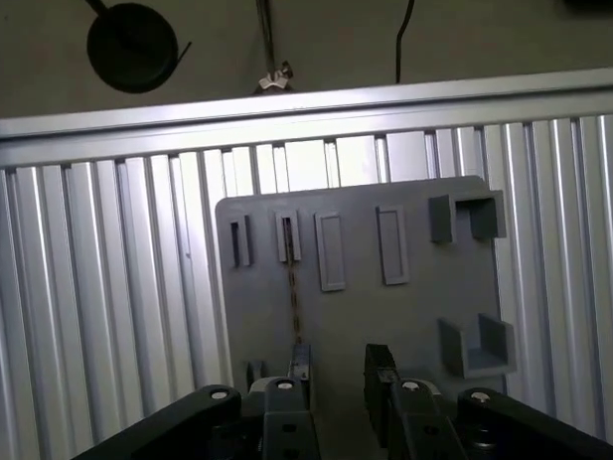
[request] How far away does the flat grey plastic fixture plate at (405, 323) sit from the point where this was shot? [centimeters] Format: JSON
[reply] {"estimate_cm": 29.5}
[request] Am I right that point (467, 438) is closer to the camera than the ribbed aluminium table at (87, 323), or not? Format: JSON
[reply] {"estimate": true}
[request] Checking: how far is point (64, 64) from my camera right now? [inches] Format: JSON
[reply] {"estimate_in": 42.1}
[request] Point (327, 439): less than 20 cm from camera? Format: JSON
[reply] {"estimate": false}
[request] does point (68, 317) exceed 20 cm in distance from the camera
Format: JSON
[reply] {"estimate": true}
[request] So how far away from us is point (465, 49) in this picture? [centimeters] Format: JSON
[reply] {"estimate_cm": 112.8}
